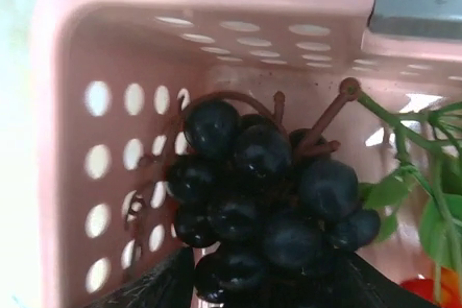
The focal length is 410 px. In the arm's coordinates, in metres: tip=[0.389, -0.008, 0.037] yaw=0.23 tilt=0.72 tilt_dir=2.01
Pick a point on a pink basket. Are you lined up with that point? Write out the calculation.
Pink basket: at (150, 28)
Where the gripper would land if lowered vertically: (264, 257)
Gap right in the image ~ -0.018 m
Gap up in the image ~ 0.068 m
Image right, in the arm's axes = (cos(yaw), sin(yaw)) = (cos(0.23), sin(0.23)) = (0.974, 0.228)
Image up, in the arm's axes = (-sin(yaw), cos(yaw)) = (-0.228, 0.974)
Move = gap right * image right + gap up * image up = -0.018 * (0.974, 0.228) + 0.068 * (-0.228, 0.974) = (-0.033, 0.062) m
Goal = tip + move = (0.389, -0.008) + (-0.033, 0.062) = (0.356, 0.054) m
Distance to move = sqrt((-0.033)**2 + 0.062**2) = 0.070 m
Lined up (within 0.02 m)? 0.070 >= 0.02, so no
